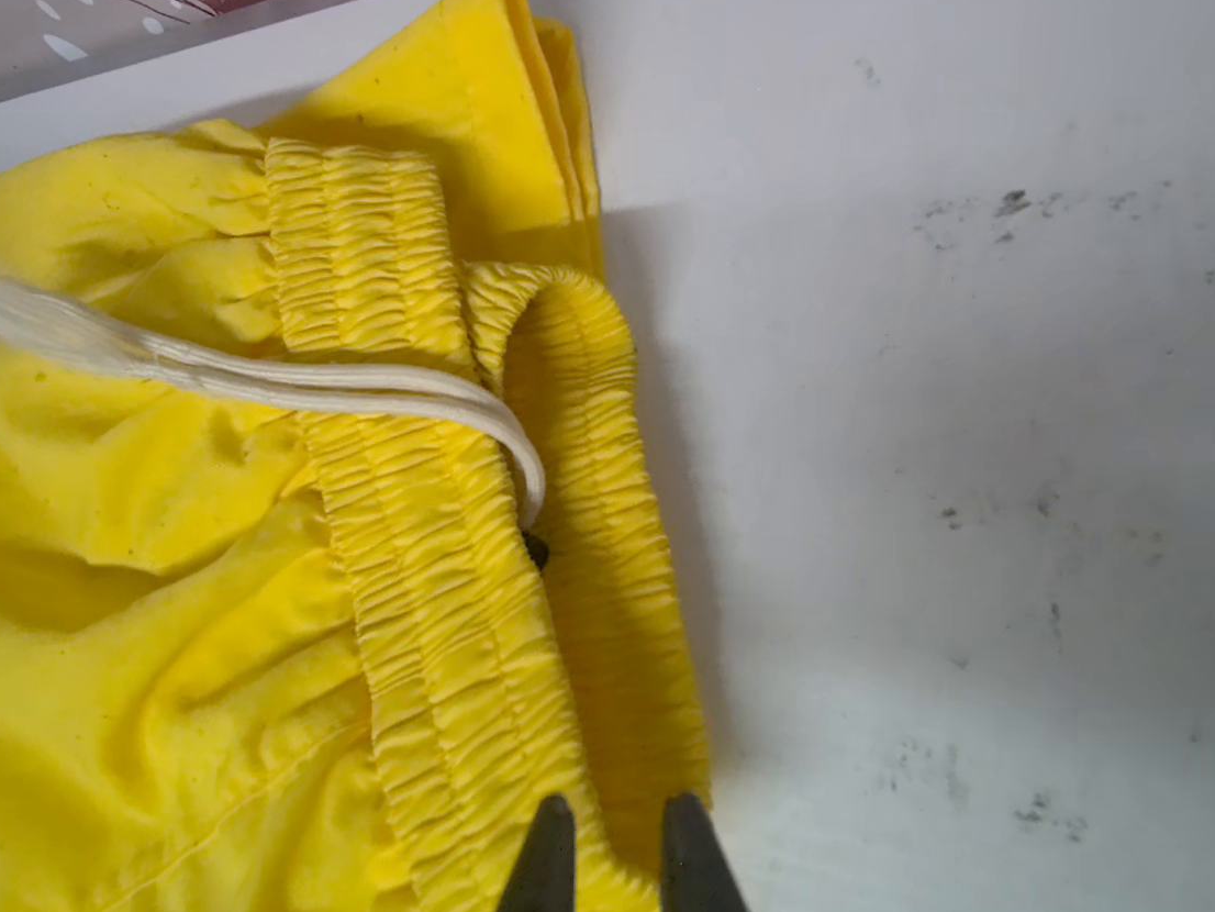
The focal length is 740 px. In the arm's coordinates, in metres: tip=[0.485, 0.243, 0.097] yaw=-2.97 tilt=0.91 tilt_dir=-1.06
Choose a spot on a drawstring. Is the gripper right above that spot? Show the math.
Drawstring: at (9, 310)
Where the gripper would land: (754, 779)
Error right in the picture ≈ -0.188 m
Error up in the picture ≈ 0.114 m
Picture right, in the arm's axes = (cos(yaw), sin(yaw)) = (cos(-2.97), sin(-2.97)) = (-0.985, -0.171)
Picture up, in the arm's axes = (-sin(yaw), cos(yaw)) = (0.171, -0.985)
Move = error right × picture right + error up × picture up = -0.188 × (-0.985, -0.171) + 0.114 × (0.171, -0.985) = (0.205, -0.080) m
New position = tip + move = (0.485, 0.243) + (0.205, -0.080) = (0.690, 0.163) m
Length of the move = √(0.205² + (-0.080)²) = 0.220 m
Lined up (within 0.02 m)? 0.220 ≥ 0.02, so no
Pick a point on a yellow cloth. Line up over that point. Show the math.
Yellow cloth: at (243, 703)
Where the gripper would land: (754, 779)
Error right in the picture ≈ -0.113 m
Error up in the picture ≈ 0.016 m
Picture right, in the arm's axes = (cos(yaw), sin(yaw)) = (cos(-2.97), sin(-2.97)) = (-0.985, -0.171)
Picture up, in the arm's axes = (-sin(yaw), cos(yaw)) = (0.171, -0.985)
Move = error right × picture right + error up × picture up = -0.113 × (-0.985, -0.171) + 0.016 × (0.171, -0.985) = (0.114, 0.004) m
New position = tip + move = (0.485, 0.243) + (0.114, 0.004) = (0.599, 0.247) m
Length of the move = √(0.114² + 0.004²) = 0.114 m
Already lined up (within 0.02 m)? 0.114 ≥ 0.02, so no
